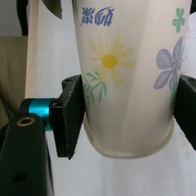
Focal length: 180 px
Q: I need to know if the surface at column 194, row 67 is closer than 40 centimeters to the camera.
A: Yes
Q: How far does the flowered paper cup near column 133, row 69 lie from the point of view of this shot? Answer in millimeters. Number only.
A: 81
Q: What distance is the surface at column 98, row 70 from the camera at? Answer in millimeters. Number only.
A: 86
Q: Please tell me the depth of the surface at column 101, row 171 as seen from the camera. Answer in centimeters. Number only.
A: 18.4
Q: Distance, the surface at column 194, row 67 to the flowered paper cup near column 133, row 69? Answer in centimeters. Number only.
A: 18.3
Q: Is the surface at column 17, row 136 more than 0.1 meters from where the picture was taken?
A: No
